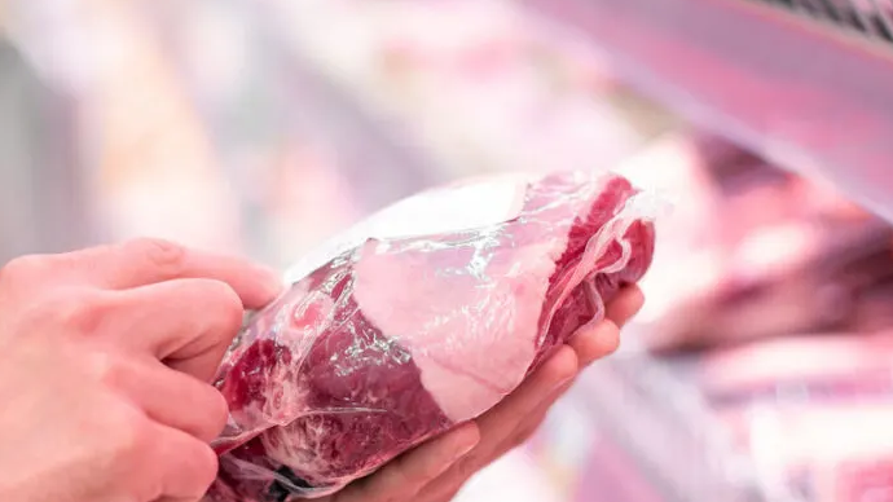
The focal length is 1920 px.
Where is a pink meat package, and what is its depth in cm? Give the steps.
Position in the image: (421, 325)
Opposite edges: (210, 492), (639, 190)
Span in the image = √((639 - 210)² + (492 - 190)²) = 525 px
Real span ≈ 19.1 cm
Depth = focal length · real span / span in the image = 1920 · 19.1 / 525 = 69.9 cm
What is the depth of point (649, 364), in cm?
96.7
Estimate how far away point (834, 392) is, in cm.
93.8
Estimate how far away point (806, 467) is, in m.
0.87
